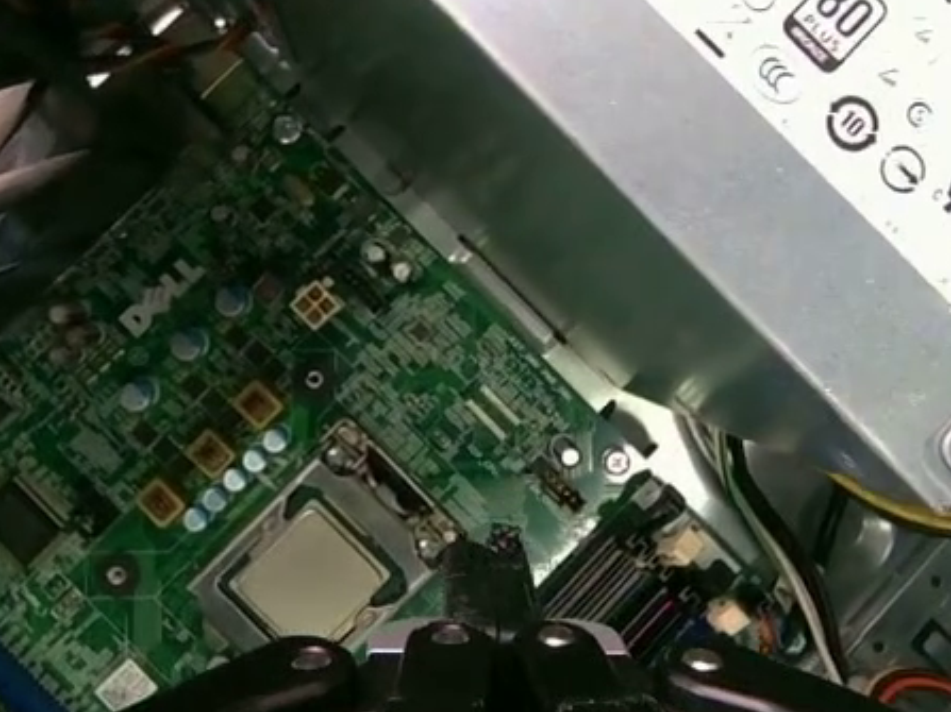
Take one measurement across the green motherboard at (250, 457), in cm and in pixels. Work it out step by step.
Actual size ≈ 15.9 cm
Endpoints: (31, 673), (447, 264)
Apparent size = √((447 − 31)² + (673 − 264)²) = 583 px
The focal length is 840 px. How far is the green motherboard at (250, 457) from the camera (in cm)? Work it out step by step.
Depth = focal length × actual size ÷ apparent size = 840 × 15.9 ÷ 583 = 22.9 cm
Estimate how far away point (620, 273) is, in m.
0.131
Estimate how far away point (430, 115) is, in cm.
15.0
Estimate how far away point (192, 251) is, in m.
0.236
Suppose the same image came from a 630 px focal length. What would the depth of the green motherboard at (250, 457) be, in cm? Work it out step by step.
Depth = focal length × actual size ÷ apparent size = 630 × 15.9 ÷ 583 = 17.2 cm
